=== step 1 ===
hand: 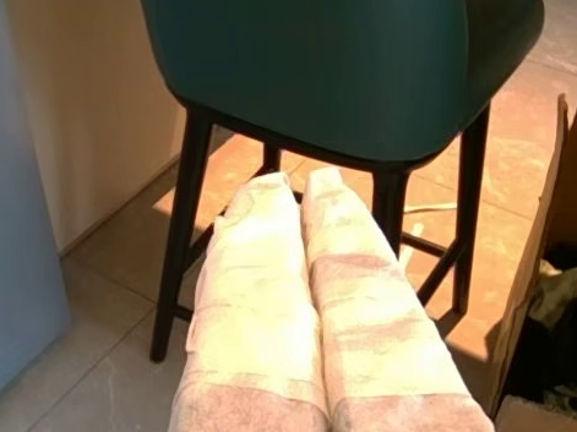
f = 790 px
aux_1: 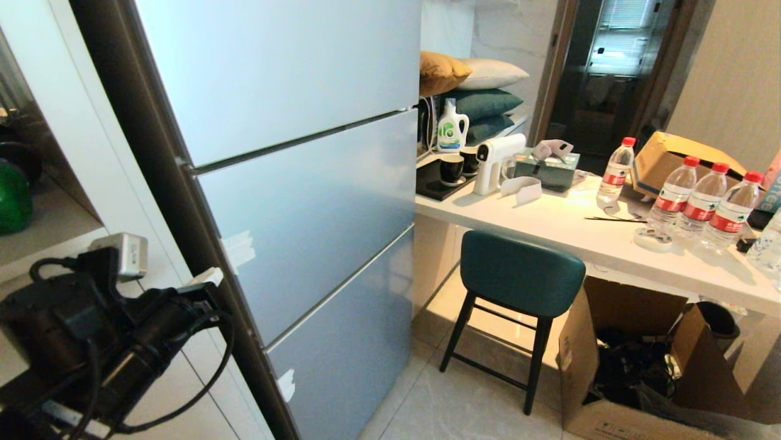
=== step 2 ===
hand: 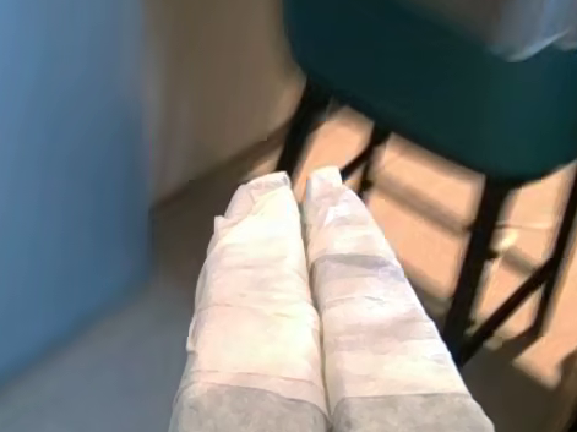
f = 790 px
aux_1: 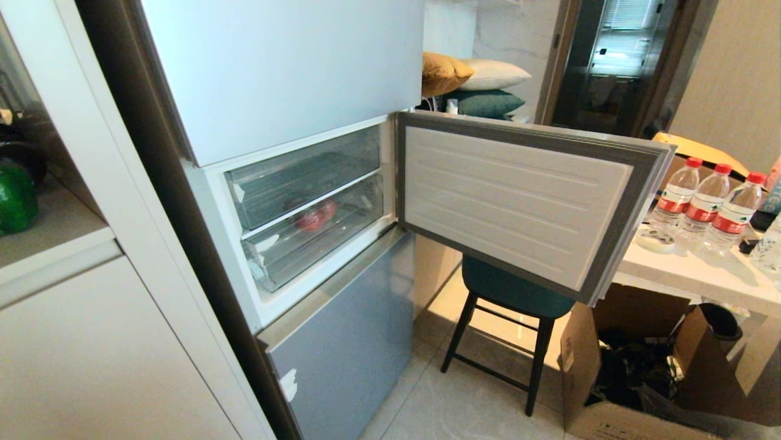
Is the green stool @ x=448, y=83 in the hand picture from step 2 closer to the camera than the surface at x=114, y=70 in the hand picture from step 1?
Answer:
yes
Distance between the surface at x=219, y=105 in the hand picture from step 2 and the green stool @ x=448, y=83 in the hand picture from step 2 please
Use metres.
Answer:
0.68
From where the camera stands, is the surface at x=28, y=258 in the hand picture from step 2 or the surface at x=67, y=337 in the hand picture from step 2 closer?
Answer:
surface at x=28, y=258 in the hand picture from step 2
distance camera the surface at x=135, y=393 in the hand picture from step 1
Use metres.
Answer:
1.27
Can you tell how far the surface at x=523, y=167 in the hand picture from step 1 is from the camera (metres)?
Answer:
1.79
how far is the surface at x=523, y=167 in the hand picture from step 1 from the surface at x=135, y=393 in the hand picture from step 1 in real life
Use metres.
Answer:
1.01
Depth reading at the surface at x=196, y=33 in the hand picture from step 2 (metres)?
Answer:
1.26
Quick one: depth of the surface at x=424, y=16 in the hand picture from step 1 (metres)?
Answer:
0.73
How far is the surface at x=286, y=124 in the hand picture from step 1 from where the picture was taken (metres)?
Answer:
0.91
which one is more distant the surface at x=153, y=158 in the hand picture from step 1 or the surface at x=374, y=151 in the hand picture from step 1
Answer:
surface at x=153, y=158 in the hand picture from step 1
